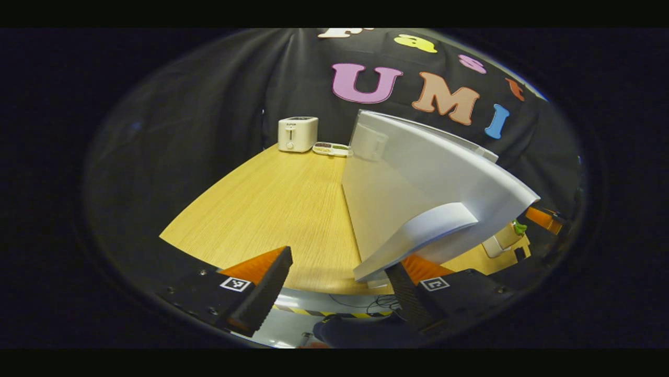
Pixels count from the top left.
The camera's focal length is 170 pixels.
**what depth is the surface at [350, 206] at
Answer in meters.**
0.33 meters.

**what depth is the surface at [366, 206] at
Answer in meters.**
0.25 meters.

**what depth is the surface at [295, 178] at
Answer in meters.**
0.45 meters.

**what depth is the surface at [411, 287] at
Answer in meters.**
0.07 meters.

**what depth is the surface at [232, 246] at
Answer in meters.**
0.22 meters.

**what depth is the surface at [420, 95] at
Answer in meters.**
0.57 meters.

